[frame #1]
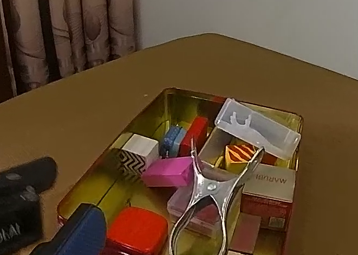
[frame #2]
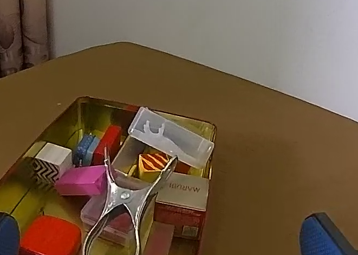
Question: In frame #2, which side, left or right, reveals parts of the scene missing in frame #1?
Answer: Right

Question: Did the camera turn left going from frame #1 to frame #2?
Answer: No

